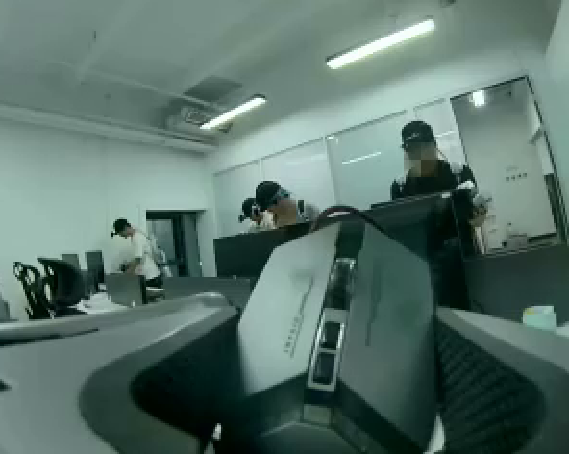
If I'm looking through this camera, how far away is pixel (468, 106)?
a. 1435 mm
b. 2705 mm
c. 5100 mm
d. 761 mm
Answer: b. 2705 mm
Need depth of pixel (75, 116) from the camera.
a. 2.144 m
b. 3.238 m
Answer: b. 3.238 m
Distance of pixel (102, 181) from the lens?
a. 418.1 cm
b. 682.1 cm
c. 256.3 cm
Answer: a. 418.1 cm
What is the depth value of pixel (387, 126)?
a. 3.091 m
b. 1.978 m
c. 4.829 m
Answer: a. 3.091 m
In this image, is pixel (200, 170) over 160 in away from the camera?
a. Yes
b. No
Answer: a. Yes
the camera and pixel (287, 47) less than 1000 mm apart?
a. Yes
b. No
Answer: b. No
